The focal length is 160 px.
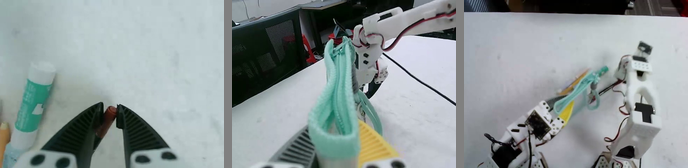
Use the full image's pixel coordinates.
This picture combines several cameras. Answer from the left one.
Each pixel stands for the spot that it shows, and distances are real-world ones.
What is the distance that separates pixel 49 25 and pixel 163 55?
0.392ft

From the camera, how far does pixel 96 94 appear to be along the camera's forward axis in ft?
0.585

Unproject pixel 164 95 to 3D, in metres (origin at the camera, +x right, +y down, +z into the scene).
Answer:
(0.053, 0.012, 0.172)

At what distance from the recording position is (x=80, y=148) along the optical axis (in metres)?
0.085

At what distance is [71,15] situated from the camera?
0.155m

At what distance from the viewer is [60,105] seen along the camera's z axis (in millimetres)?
184

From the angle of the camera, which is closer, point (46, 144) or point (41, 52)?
point (46, 144)

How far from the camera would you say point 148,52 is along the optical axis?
16.5 centimetres

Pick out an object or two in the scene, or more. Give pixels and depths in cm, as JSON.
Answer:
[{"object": "red pen", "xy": [109, 112], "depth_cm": 12.7}]

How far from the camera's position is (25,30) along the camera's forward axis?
0.163 metres

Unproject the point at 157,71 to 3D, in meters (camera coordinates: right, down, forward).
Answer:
(0.044, -0.013, 0.168)

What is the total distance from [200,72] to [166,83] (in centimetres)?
3.5

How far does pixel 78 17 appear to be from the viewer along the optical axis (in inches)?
6.10

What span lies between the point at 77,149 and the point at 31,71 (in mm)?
103

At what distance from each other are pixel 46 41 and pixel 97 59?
54 millimetres

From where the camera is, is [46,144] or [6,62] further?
[6,62]

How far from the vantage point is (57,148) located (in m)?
0.083
